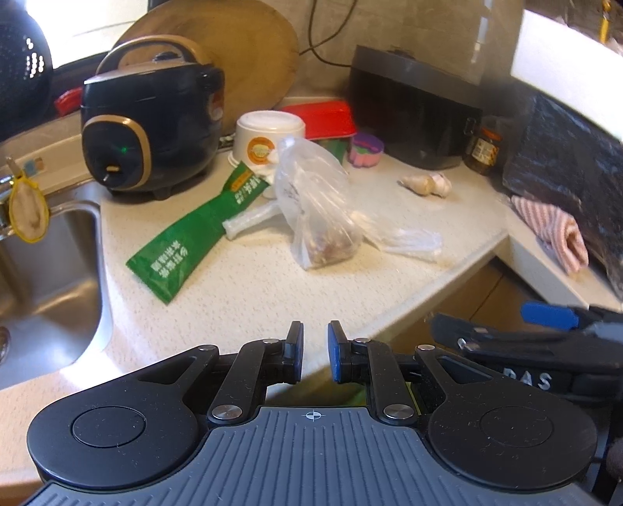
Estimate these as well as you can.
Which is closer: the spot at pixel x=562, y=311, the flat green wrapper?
The spot at pixel x=562, y=311.

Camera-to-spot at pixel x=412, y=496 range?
About 3.5 cm.

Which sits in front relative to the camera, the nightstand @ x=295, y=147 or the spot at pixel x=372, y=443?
Nightstand not visible.

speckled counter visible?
Yes.

